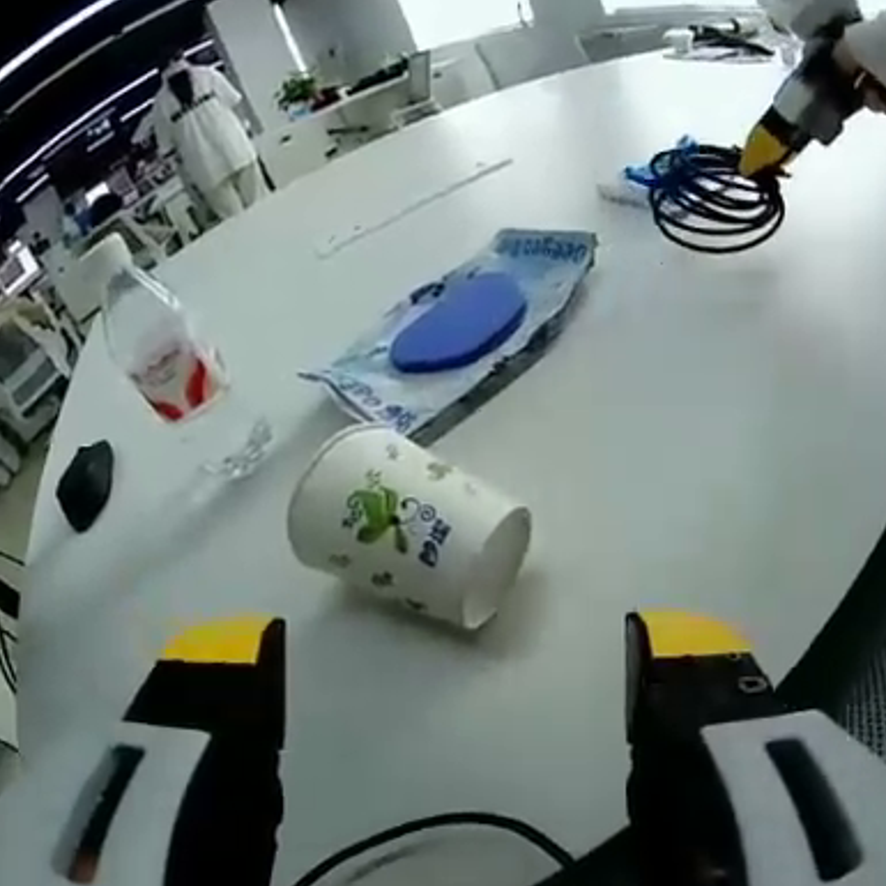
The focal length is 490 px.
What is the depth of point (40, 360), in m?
1.897
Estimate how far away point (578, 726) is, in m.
0.147
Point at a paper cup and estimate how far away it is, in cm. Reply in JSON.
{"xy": [408, 528], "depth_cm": 16.9}
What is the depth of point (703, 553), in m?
0.178
